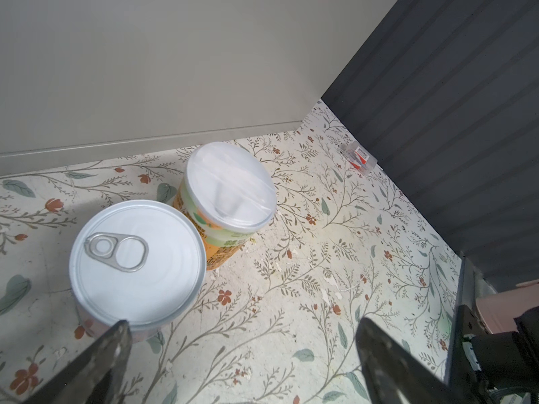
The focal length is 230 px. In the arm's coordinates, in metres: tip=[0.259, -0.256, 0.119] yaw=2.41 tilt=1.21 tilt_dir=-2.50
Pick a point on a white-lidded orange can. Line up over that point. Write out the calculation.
White-lidded orange can: pixel (230, 189)
Going straight down, the gripper lands at: (175, 366)
Offset right in the image ≈ 0.001 m
Offset up in the image ≈ 0.091 m
Image right, in the arm's axes = (cos(yaw), sin(yaw)) = (cos(2.41), sin(2.41)) = (-0.744, 0.668)
Image up, in the arm's axes = (-sin(yaw), cos(yaw)) = (-0.668, -0.744)
Move = offset right × image right + offset up × image up = 0.001 × (-0.744, 0.668) + 0.091 × (-0.668, -0.744) = (-0.062, -0.067) m
New position = tip + move = (0.259, -0.256) + (-0.062, -0.067) = (0.197, -0.323) m
Distance to move = √((-0.062)² + (-0.067)²) = 0.091 m
Lined up already (within 0.02 m)? 0.091 ≥ 0.02, so no
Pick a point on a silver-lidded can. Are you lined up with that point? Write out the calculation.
Silver-lidded can: pixel (135, 262)
Going straight down, the gripper lands at: (175, 366)
Offset right in the image ≈ -0.046 m
Offset up in the image ≈ 0.041 m
Image right, in the arm's axes = (cos(yaw), sin(yaw)) = (cos(2.41), sin(2.41)) = (-0.744, 0.668)
Image up, in the arm's axes = (-sin(yaw), cos(yaw)) = (-0.668, -0.744)
Move = offset right × image right + offset up × image up = -0.046 × (-0.744, 0.668) + 0.041 × (-0.668, -0.744) = (0.007, -0.061) m
New position = tip + move = (0.259, -0.256) + (0.007, -0.061) = (0.266, -0.317) m
Distance to move = √(0.007² + (-0.061)²) = 0.061 m
Lined up (within 0.02 m)? 0.061 ≥ 0.02, so no
